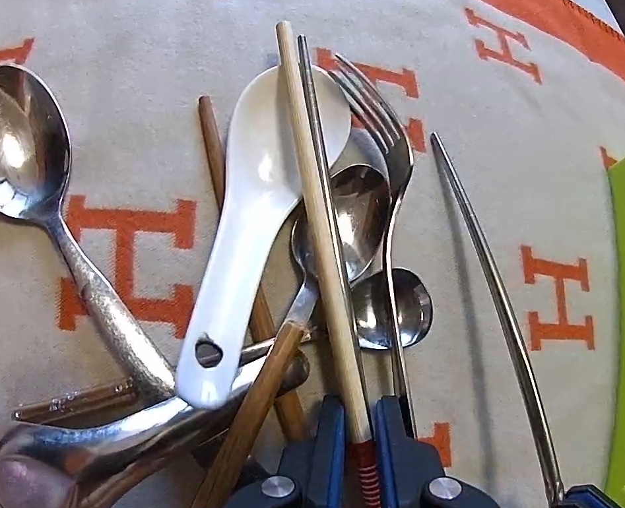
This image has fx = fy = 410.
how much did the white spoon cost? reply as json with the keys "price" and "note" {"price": null, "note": "can't tell the price from a photo"}
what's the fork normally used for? it's used for picking up food and eating it.
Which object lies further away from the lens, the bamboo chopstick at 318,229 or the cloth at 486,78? cloth
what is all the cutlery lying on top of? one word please cloth
